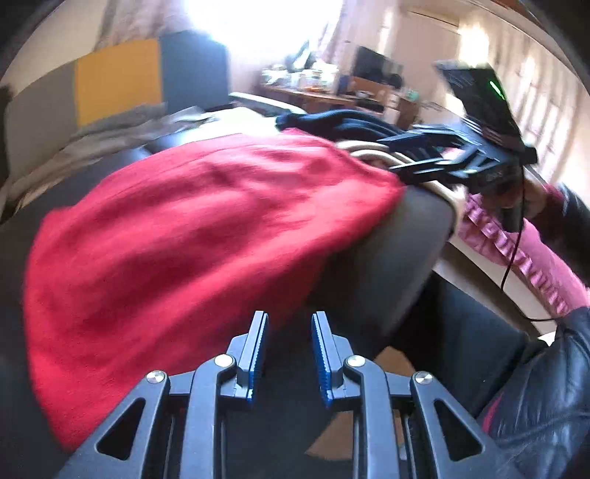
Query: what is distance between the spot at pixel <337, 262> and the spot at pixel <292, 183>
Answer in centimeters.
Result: 10.2 cm.
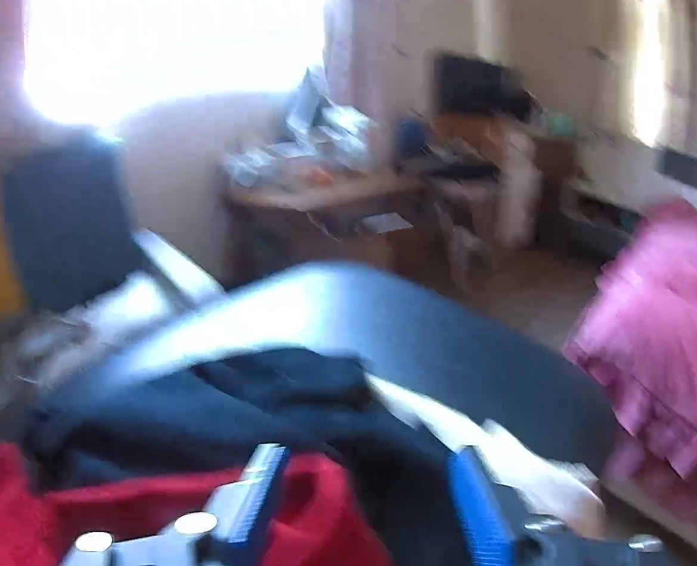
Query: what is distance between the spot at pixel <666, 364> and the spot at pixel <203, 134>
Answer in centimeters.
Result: 146.8 cm.
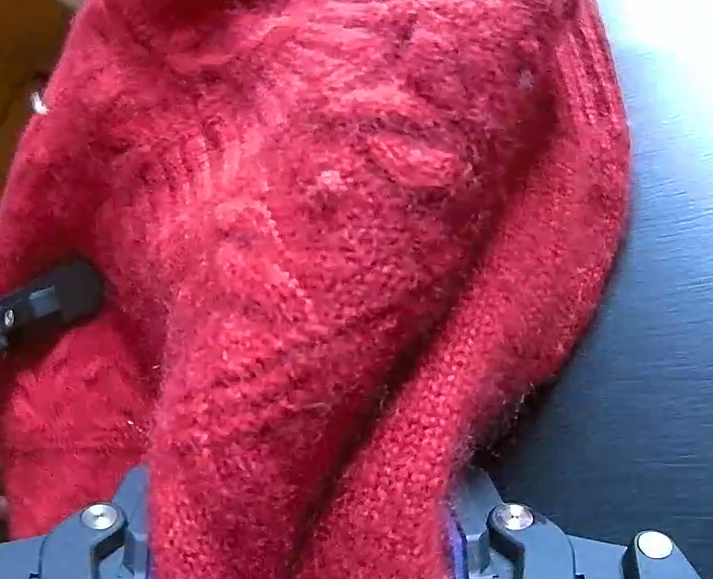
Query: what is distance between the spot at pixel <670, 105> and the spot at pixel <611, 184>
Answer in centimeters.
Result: 4.4 cm.
